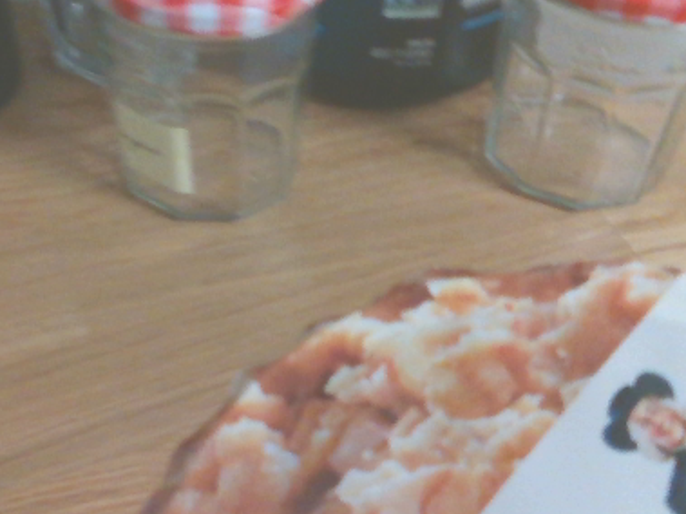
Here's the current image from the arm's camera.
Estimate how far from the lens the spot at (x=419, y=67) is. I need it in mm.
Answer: Roughly 465 mm
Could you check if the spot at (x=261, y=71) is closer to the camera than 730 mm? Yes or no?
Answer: Yes
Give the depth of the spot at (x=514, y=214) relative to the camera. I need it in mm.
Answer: Roughly 439 mm
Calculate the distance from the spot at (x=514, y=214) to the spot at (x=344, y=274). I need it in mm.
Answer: Roughly 78 mm
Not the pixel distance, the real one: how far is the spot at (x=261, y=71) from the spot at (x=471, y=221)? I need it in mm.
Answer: Roughly 109 mm
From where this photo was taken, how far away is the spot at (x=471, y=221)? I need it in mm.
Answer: Roughly 433 mm
